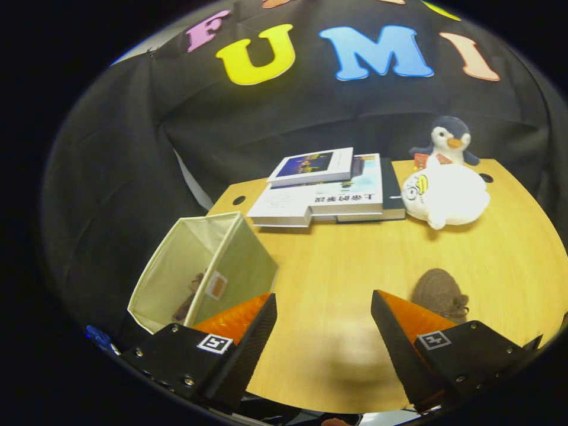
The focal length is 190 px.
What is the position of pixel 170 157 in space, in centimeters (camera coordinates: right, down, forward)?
(-63.6, -34.1, 89.1)

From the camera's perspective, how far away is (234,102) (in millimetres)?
671

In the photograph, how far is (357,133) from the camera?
629 millimetres

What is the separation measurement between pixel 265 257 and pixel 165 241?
0.224m

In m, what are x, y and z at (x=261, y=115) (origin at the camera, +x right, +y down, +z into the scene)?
(-0.109, -0.448, 0.689)

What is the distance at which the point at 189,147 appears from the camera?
35.14 inches

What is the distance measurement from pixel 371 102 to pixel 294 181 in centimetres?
43.2

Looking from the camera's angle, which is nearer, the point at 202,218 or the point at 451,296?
the point at 451,296

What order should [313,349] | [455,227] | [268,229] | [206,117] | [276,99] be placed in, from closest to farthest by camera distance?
[313,349] → [455,227] → [268,229] → [276,99] → [206,117]

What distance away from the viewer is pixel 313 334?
0.852ft

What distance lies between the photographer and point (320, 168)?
19.51 inches

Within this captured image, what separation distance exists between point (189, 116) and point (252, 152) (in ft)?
1.365

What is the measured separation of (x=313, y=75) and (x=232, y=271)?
0.720 m

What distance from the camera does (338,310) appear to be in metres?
0.278

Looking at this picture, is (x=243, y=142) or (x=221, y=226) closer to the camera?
(x=221, y=226)

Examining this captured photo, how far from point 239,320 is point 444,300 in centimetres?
24.8

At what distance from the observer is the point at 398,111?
502mm

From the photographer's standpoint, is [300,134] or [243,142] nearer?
[300,134]

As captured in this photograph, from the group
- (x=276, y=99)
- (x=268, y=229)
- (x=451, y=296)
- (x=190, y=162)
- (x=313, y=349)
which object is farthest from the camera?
(x=190, y=162)

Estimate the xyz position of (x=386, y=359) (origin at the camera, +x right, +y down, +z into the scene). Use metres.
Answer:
(0.132, 0.247, 0.173)

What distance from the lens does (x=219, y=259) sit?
0.262m

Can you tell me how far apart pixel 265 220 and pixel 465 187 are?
45.2 cm

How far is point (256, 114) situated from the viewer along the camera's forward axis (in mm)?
692
